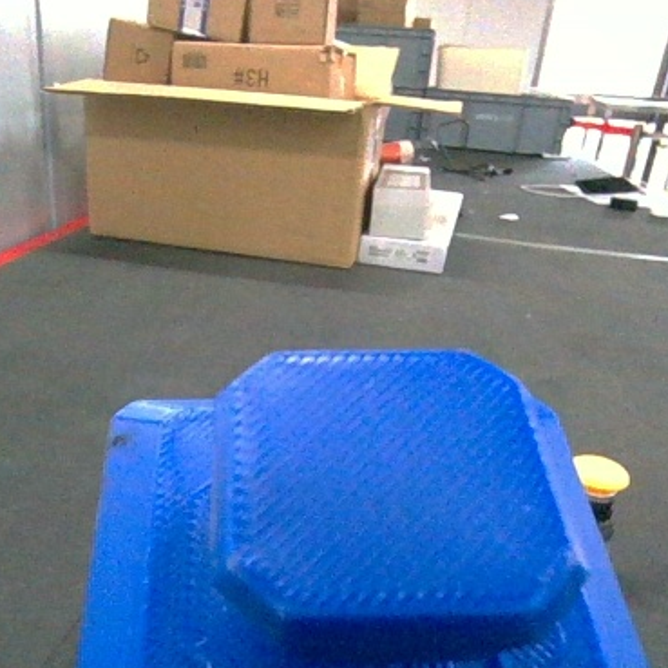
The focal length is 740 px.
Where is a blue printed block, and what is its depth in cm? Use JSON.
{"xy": [386, 583], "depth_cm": 6.2}
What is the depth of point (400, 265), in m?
1.211
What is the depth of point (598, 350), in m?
0.929
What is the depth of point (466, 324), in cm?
98.6
